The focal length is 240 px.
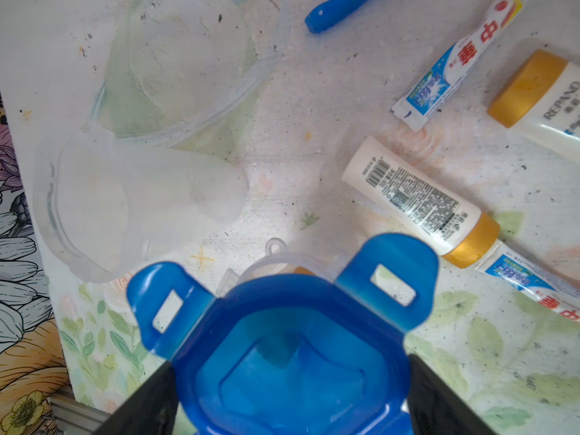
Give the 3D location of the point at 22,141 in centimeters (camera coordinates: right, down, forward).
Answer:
(-38.0, -10.1, 35.0)

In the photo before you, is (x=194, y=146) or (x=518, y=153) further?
(x=194, y=146)

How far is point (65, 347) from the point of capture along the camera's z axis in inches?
15.91

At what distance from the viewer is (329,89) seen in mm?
217

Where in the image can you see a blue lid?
[288,349]

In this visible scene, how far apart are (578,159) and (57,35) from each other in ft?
1.699

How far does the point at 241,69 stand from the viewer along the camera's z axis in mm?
239

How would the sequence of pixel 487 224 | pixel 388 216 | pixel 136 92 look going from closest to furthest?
pixel 487 224 < pixel 388 216 < pixel 136 92

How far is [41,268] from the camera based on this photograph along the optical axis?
43.8 centimetres

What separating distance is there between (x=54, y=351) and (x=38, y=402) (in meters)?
0.080

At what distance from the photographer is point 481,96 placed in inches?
7.30

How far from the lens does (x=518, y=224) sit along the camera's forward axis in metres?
0.191

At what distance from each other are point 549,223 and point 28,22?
588 mm

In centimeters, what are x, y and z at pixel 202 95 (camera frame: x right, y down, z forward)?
(-9.0, -11.7, 25.6)

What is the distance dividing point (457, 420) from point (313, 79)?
0.229 meters

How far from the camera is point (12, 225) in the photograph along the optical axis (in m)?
0.405

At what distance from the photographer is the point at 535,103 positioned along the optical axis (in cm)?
15.9

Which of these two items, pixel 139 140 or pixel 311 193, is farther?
pixel 139 140
